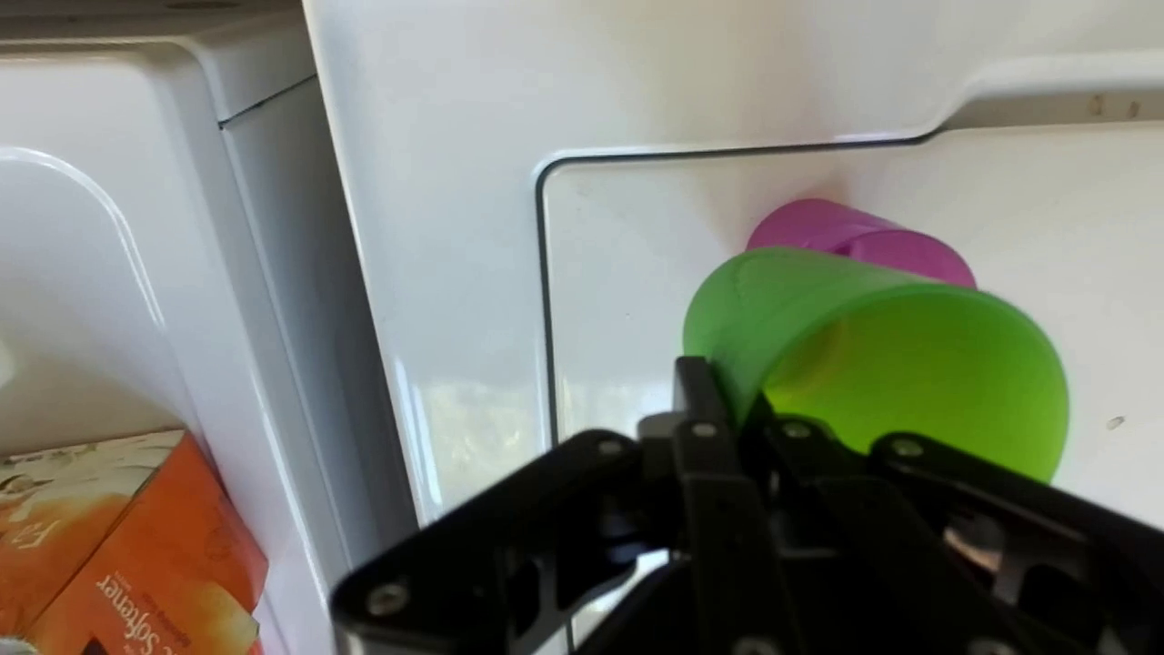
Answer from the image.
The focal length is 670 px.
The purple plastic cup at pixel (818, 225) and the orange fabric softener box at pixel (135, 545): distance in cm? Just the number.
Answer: 33.3
